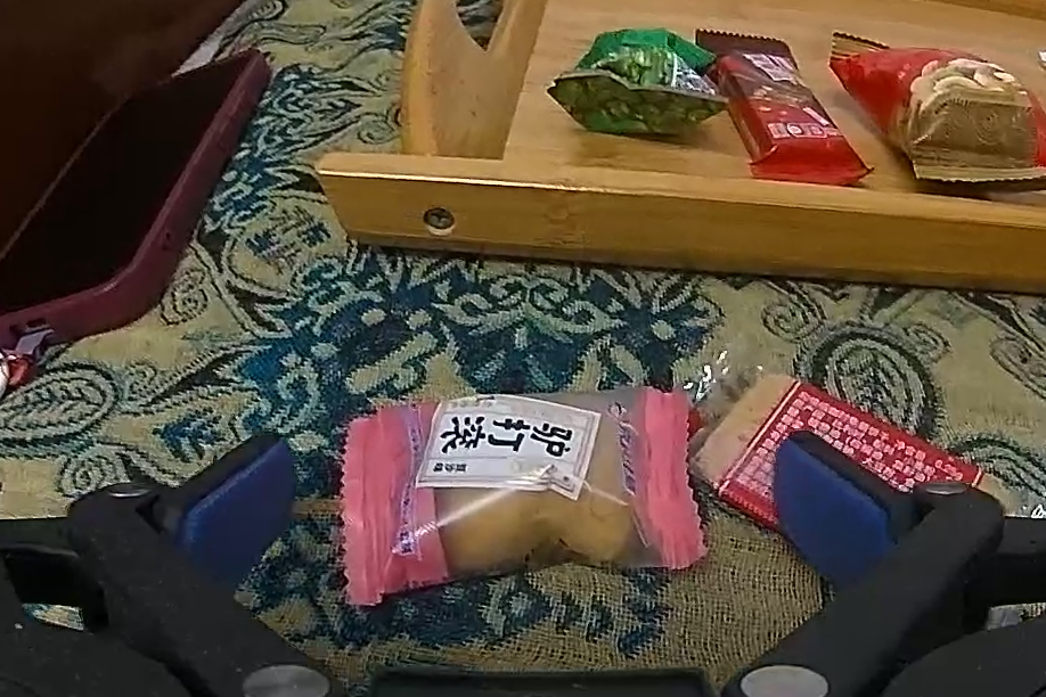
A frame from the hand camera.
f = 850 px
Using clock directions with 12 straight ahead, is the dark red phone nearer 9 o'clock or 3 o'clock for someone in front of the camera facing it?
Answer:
3 o'clock
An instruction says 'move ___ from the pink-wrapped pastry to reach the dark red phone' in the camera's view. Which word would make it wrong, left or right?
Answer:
right
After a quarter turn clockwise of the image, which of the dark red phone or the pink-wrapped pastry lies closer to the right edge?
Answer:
the dark red phone
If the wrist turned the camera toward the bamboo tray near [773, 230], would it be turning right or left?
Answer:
right
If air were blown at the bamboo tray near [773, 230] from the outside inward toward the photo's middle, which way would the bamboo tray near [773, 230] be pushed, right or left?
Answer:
left
